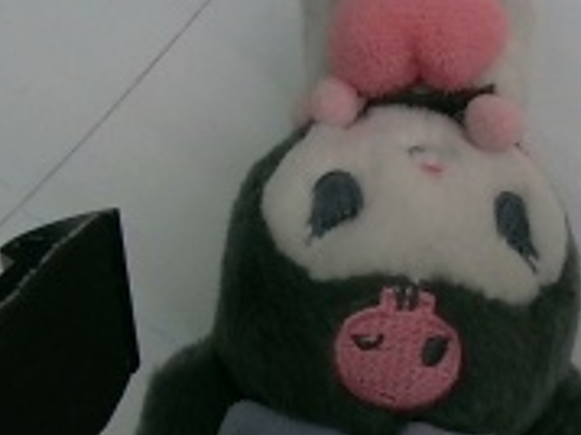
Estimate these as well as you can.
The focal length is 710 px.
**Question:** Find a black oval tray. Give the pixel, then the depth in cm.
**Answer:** Not found.

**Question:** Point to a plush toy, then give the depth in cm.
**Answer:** (x=400, y=290), 10.2 centimeters

